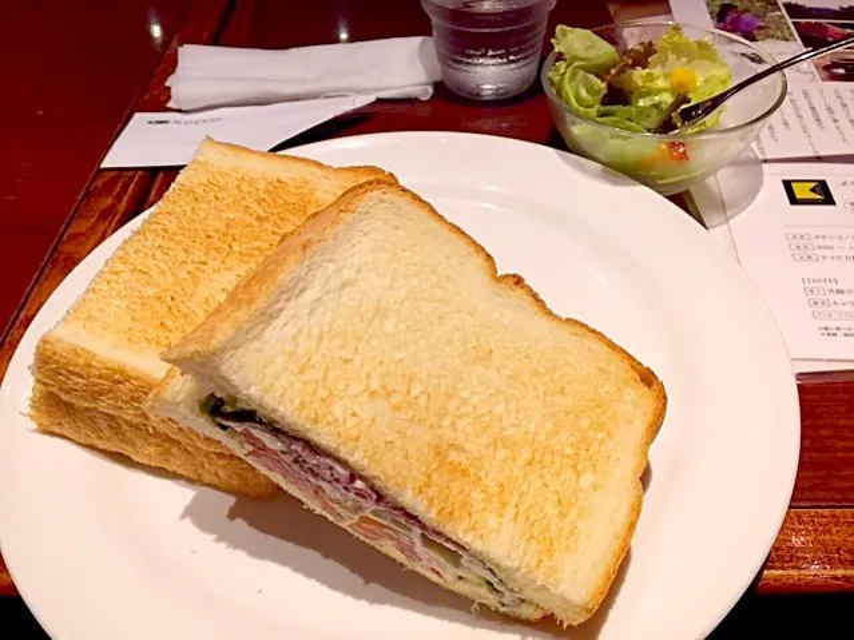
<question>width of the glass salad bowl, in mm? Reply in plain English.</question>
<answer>It's about 91 millimetres across.</answer>
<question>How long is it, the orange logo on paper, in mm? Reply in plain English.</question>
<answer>20 millimetres.</answer>
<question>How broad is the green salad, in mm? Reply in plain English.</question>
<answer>Approximately 71 millimetres.</answer>
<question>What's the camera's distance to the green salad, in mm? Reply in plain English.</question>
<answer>It's roughly 518 millimetres from the lens.</answer>
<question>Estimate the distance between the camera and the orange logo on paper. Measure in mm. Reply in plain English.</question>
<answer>I'd say 516 millimetres.</answer>
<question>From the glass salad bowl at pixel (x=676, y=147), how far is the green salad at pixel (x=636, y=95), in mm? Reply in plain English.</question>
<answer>Looks like 33 millimetres.</answer>
